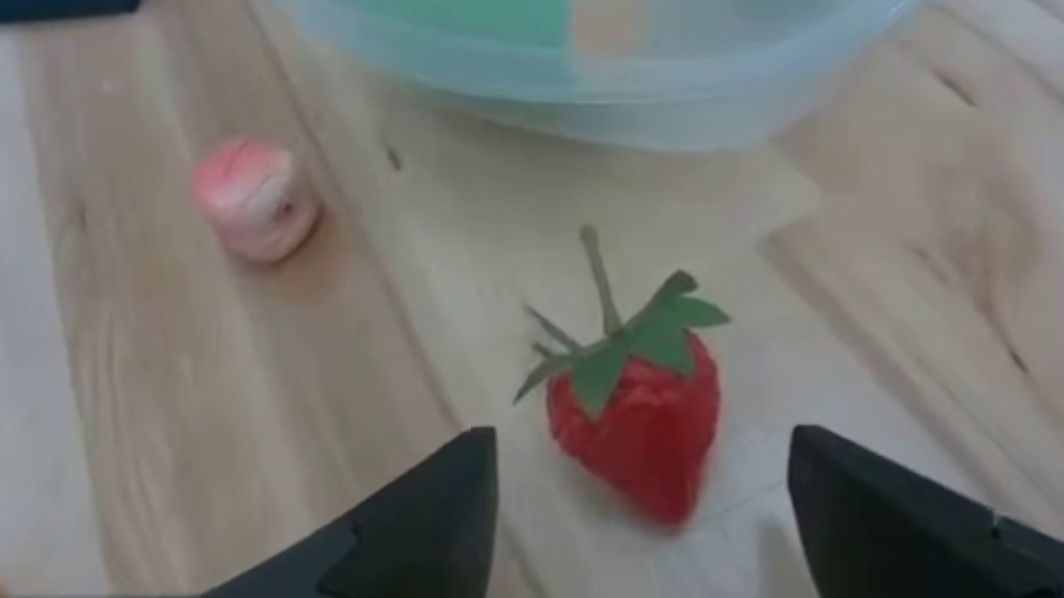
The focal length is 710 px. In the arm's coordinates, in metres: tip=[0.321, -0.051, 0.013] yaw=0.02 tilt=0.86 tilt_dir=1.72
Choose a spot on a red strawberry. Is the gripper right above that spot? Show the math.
Red strawberry: at (631, 401)
Going straight down, the gripper lands at: (651, 478)
Offset right in the picture ≈ -0.002 m
Offset up in the picture ≈ 0.010 m
Picture right, in the arm's axes = (cos(yaw), sin(yaw)) = (cos(0.02), sin(0.02)) = (1.000, 0.020)
Picture up, in the arm's axes = (-sin(yaw), cos(yaw)) = (-0.020, 1.000)
Move = offset right × picture right + offset up × picture up = -0.002 × (1.000, 0.020) + 0.010 × (-0.020, 1.000) = (-0.002, 0.010) m
Goal = tip + move = (0.321, -0.051) + (-0.002, 0.010) = (0.319, -0.041) m
Length of the move = √((-0.002)² + 0.010²) = 0.010 m
Lined up (within 0.02 m)? 0.010 < 0.02, so yes
